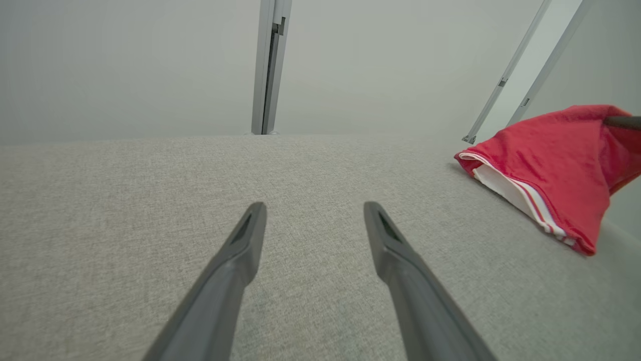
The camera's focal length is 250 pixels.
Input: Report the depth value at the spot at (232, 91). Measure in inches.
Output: From the look of it, the spot at (232, 91) is 21.6 inches from the camera.
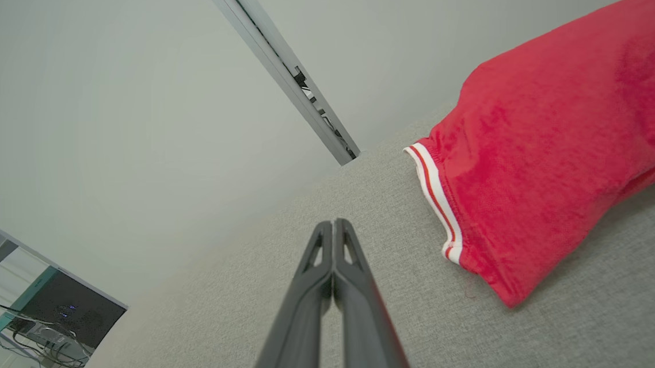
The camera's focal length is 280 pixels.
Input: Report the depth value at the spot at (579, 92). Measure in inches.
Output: From the look of it, the spot at (579, 92) is 6.6 inches from the camera.
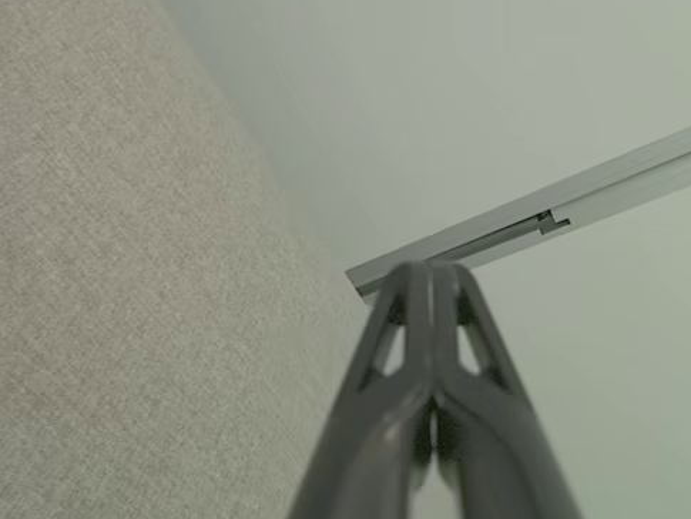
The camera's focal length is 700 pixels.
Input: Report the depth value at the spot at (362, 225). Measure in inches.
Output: From the look of it, the spot at (362, 225) is 30.8 inches from the camera.
